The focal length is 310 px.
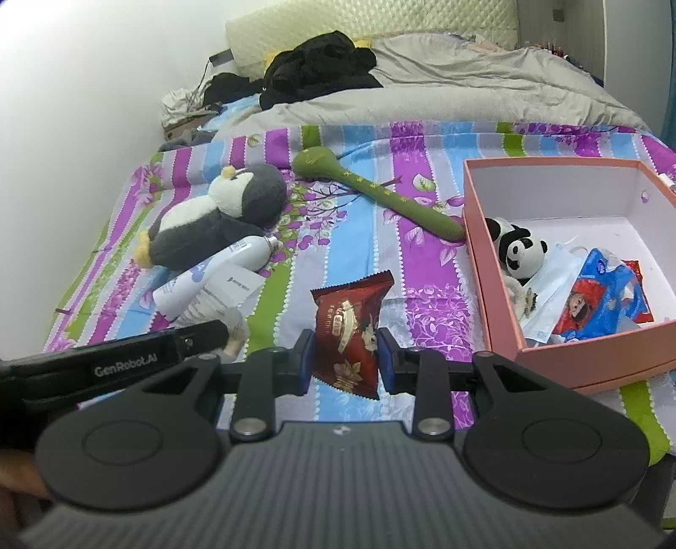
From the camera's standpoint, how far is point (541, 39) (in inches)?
54.61

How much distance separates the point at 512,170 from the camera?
0.41 metres

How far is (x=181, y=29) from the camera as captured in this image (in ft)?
4.98

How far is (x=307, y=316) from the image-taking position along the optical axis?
1.400ft

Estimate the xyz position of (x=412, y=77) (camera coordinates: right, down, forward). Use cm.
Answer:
(23.7, -62.8, 93.2)

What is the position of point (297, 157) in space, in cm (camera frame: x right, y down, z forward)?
(-11.0, -24.3, 71.1)

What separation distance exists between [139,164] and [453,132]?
1633 mm

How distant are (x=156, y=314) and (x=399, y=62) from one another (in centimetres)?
108.8

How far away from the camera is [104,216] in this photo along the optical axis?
119.7 centimetres

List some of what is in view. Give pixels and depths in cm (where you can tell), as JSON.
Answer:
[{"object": "pink box", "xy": [490, 270]}, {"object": "red snack packet", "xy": [350, 333], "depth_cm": 13.3}]

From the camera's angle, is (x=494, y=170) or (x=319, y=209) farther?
(x=319, y=209)

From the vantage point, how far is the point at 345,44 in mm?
1029

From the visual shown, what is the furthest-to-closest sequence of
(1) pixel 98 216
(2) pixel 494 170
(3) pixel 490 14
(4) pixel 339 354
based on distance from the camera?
1. (3) pixel 490 14
2. (1) pixel 98 216
3. (2) pixel 494 170
4. (4) pixel 339 354

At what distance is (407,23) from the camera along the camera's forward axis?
4.842 ft

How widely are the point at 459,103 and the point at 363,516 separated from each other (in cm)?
81.0

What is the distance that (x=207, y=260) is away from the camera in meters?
0.49

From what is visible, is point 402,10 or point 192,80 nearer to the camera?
point 402,10

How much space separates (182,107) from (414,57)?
142.1 centimetres
